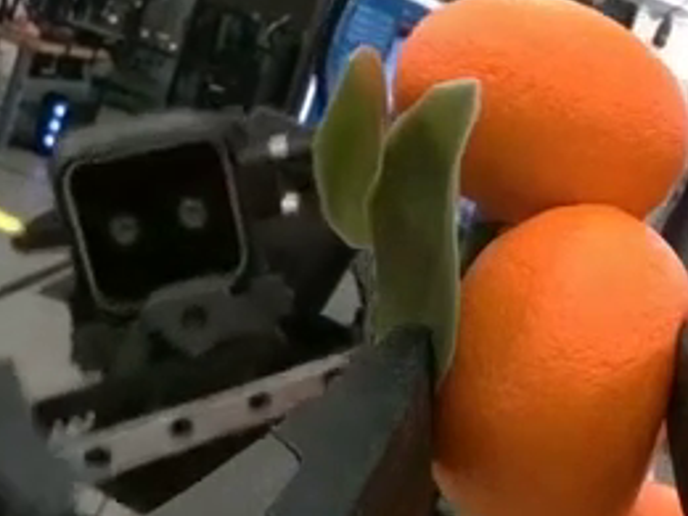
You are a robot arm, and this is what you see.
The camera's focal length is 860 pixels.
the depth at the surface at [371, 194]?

10.1 cm or so.

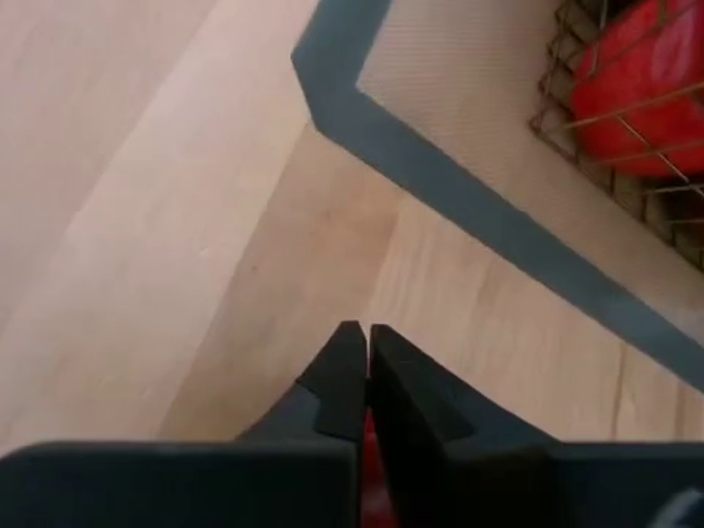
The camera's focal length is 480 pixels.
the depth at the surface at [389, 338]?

9.9 cm or so.

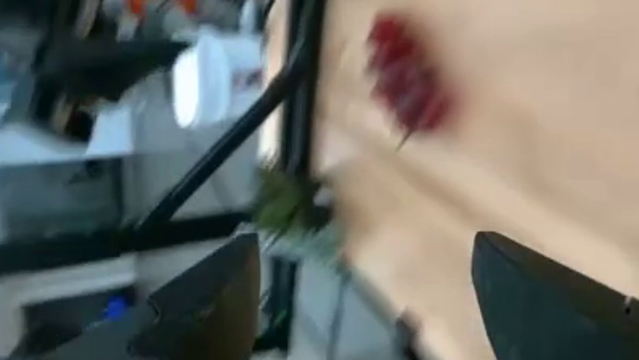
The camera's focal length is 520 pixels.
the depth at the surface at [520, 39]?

38.9 cm or so.

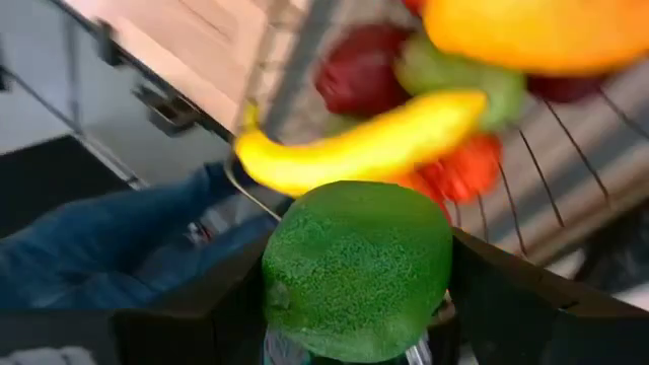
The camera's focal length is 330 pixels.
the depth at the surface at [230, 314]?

6.5 cm or so.

